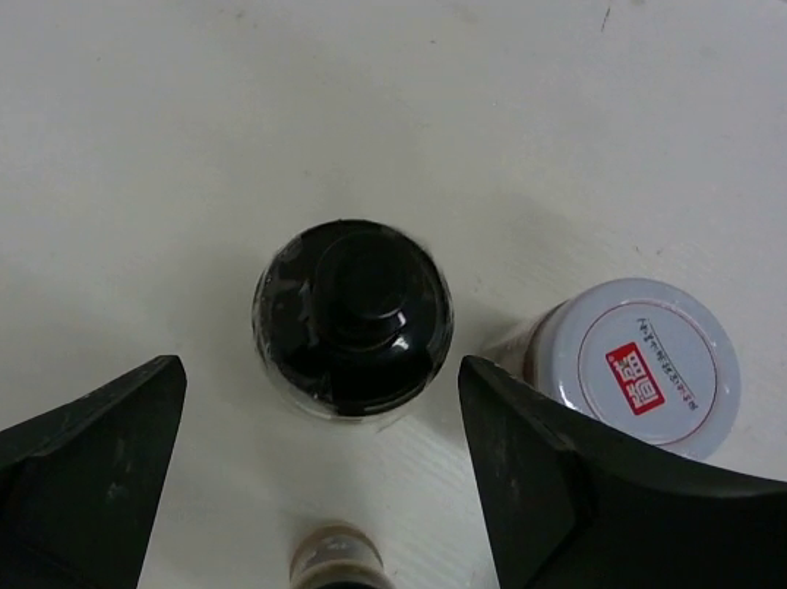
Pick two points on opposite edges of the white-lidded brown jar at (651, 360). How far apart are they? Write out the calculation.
Actual span ≈ 6.3 cm
Opposite edges: (547, 312), (738, 401)
Span in pixels = sqrt((738 - 547)^2 + (401 - 312)^2) = 211 px
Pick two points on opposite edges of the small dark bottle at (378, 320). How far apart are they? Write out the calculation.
Actual span ≈ 5.7 cm
Opposite edges: (253, 320), (452, 320)
Span in pixels = 452 - 253 = 199 px
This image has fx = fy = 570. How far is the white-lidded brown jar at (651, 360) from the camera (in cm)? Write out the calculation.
Depth = focal length * actual span / span in pixels = 570 * 6.3 / 211 = 17.0 cm
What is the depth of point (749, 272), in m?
0.284
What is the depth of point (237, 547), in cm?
24.9
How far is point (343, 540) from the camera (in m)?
0.232
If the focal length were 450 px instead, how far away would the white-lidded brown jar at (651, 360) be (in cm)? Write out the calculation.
Depth = focal length * actual span / span in pixels = 450 * 6.3 / 211 = 13.4 cm
